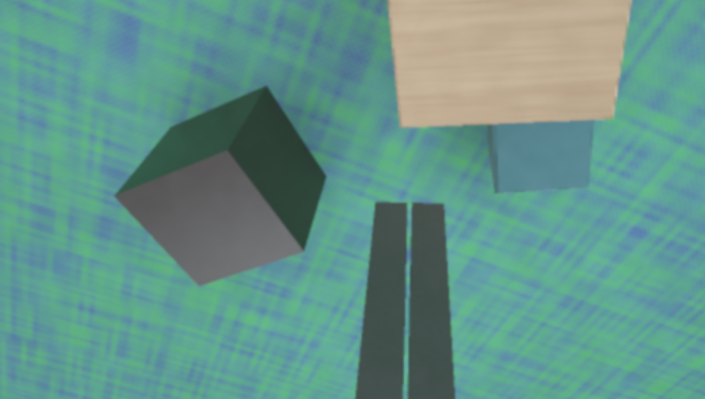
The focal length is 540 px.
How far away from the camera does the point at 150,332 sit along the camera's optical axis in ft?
0.979

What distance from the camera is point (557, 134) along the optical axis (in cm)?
16.0

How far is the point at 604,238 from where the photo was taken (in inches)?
8.74

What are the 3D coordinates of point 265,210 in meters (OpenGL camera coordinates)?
(-0.027, -0.003, -0.177)

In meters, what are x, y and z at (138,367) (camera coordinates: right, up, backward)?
(-0.116, -0.092, -0.319)

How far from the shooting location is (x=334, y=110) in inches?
7.95

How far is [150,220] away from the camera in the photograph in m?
0.186

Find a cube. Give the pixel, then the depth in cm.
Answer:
(541, 156), 16.6 cm

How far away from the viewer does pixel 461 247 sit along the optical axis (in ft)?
0.772

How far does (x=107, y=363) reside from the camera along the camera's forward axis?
32.0 centimetres

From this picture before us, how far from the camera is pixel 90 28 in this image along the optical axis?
0.641ft
